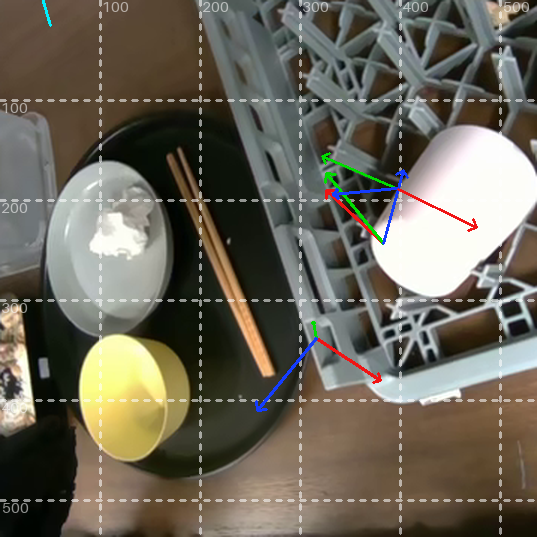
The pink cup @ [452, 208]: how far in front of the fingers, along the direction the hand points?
18.4 cm

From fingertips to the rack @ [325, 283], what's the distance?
24.3 cm

